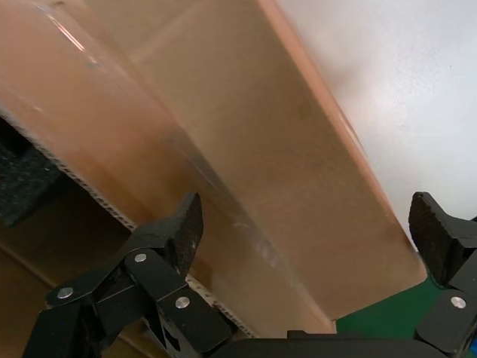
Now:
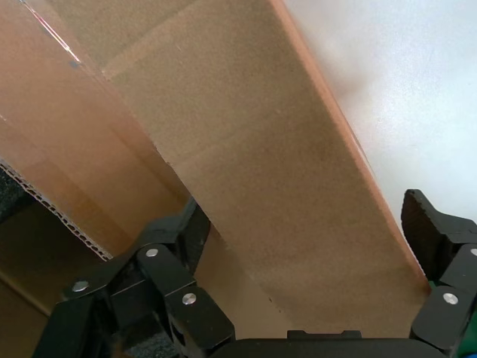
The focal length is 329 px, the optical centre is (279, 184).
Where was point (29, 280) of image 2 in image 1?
[53, 270]
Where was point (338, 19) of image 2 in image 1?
[327, 12]
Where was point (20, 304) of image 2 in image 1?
[47, 291]
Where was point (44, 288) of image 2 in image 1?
[67, 276]
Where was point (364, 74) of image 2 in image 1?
[353, 62]
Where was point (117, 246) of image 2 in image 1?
[140, 217]
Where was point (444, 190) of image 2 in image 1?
[435, 167]
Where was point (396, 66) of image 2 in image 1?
[383, 53]
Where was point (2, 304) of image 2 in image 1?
[31, 291]
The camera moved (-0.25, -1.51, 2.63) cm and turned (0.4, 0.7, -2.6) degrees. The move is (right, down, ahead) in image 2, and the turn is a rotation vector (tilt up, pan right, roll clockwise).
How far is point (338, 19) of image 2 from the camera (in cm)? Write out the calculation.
In image 1: (327, 12)
Lens distortion: small
With the camera's turn undone = (327, 12) rotated by (-0.4, -0.7, 2.6) degrees = (330, 17)
Shift in x = 330 − 338 = -8 px, too small to triangulate
Depth by eye ≈ 28.0 cm
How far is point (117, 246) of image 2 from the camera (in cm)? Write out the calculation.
In image 1: (140, 217)
Lens distortion: small
With the camera's turn undone = (140, 217) rotated by (-0.4, -0.7, 2.6) degrees = (134, 213)
Shift in y = 213 − 246 = -33 px
Pixels from centre = 213 − 184 = 29 px
Depth = (focal length × move down − pixels from centre × move ahead) / shift = (329 × (-1.51) − 29 × 2.63) / (-33) = (-496.79 − 76.27) / (-33) = -573.06 / (-33) = 17.4 cm
